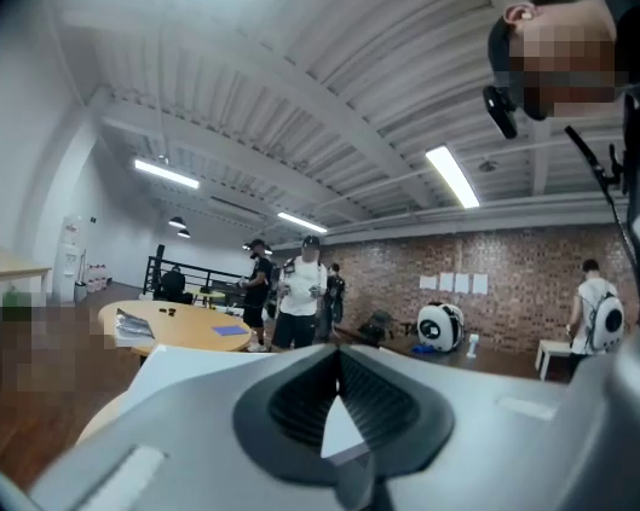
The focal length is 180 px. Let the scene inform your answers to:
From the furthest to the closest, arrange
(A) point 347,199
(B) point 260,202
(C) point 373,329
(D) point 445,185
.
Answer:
(B) point 260,202 → (A) point 347,199 → (C) point 373,329 → (D) point 445,185

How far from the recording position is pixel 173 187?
3.794 meters

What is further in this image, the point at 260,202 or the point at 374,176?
the point at 260,202

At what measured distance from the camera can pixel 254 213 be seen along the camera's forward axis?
4556 mm

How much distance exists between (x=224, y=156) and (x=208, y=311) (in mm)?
2092

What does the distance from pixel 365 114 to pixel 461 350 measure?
2421 mm

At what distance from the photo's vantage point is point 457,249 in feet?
8.246

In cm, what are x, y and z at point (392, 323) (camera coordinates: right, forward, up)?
(135.3, 315.2, -128.0)

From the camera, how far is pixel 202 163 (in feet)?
9.806

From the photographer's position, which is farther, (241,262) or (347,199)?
(241,262)

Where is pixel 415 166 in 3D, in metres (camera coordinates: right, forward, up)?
(1.307, 2.196, 1.253)

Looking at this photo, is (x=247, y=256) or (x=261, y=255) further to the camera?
(x=247, y=256)

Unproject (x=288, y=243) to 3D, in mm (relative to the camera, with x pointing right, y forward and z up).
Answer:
(-894, 5160, 346)

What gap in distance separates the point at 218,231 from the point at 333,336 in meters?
3.899

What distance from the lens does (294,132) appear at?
2.070 metres

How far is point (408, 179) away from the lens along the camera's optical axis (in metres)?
2.239

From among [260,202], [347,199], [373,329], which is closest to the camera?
[373,329]

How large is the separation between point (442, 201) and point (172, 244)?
613.9 cm

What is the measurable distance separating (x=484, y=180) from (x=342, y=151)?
2075mm

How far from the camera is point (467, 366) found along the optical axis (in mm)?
846

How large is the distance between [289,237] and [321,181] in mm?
2303

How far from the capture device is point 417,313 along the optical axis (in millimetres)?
2814

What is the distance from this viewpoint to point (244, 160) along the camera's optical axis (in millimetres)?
2440
